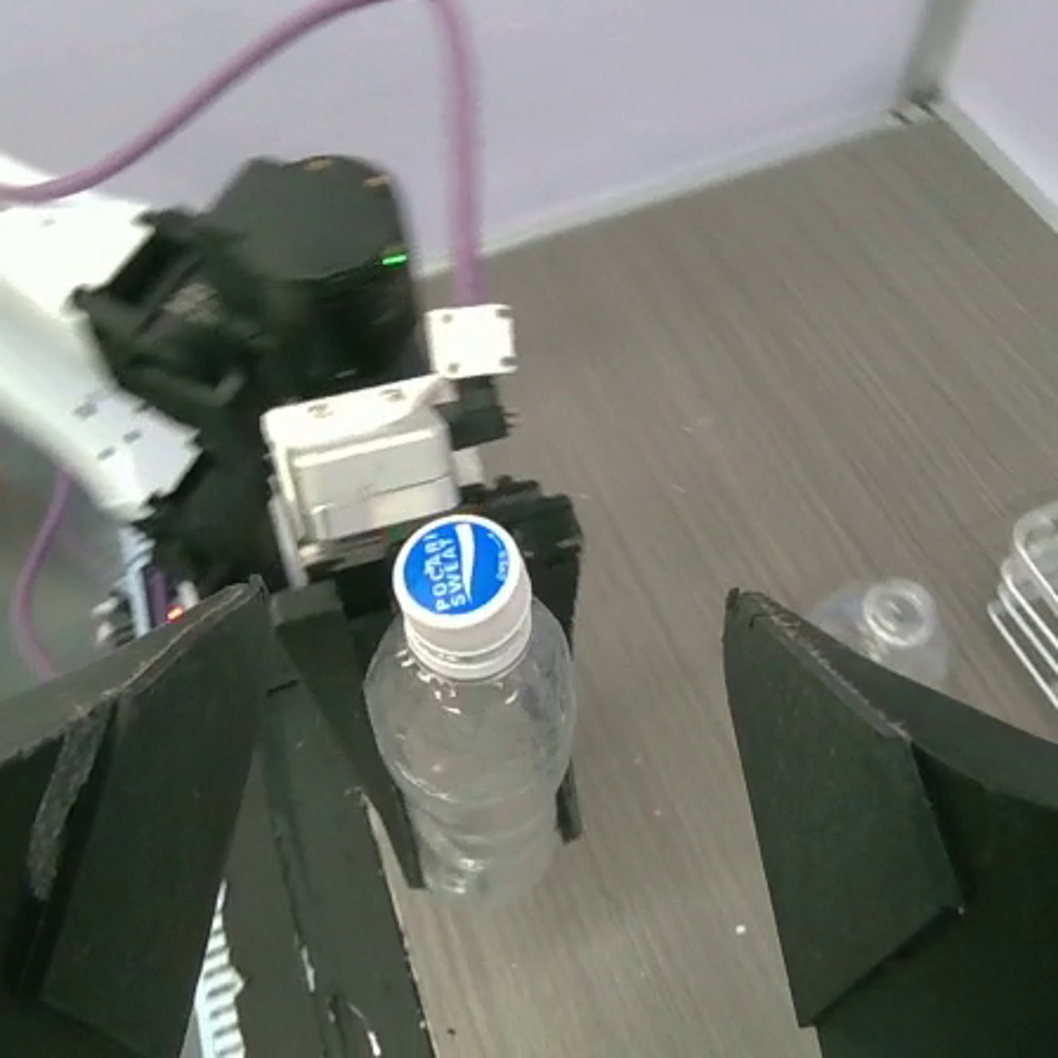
**Question:** The cap at pixel [461, 572] — how wide is it in reality? Answer in mm.
**Answer:** 28 mm

**Question:** Guess how far the cap at pixel [461, 572] is from the lens. Answer in mm.
**Answer:** 203 mm

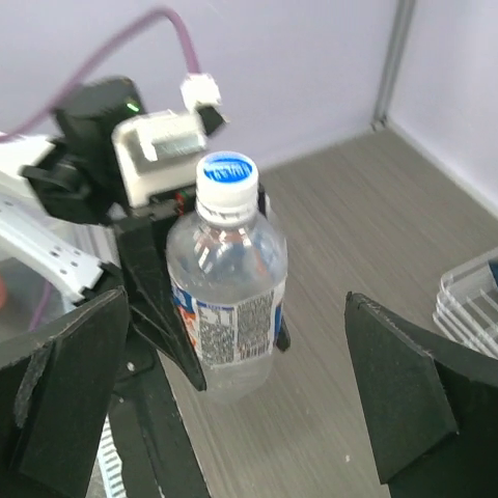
**Question:** Guess how far the cap at pixel [226, 175] is from the lens. Answer in mm.
**Answer:** 188 mm

